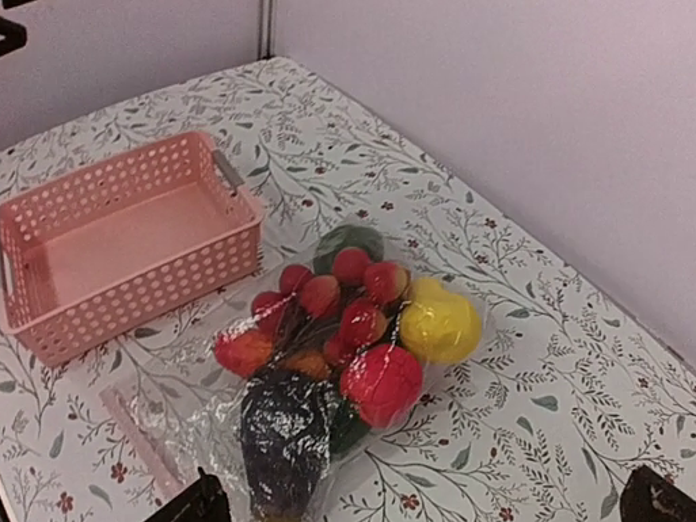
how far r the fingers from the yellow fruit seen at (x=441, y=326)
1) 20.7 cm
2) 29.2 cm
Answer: 2) 29.2 cm
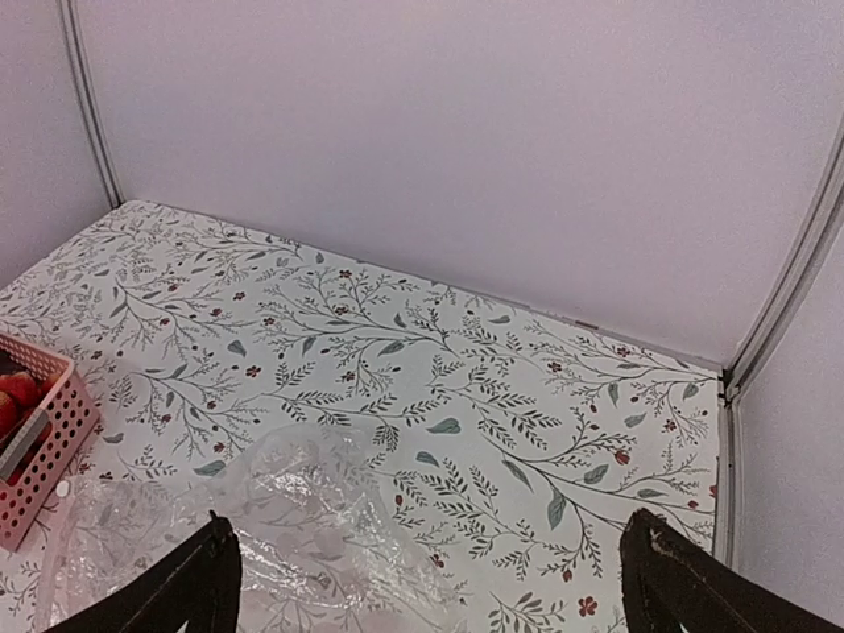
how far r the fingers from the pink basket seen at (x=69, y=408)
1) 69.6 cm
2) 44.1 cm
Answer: 2) 44.1 cm
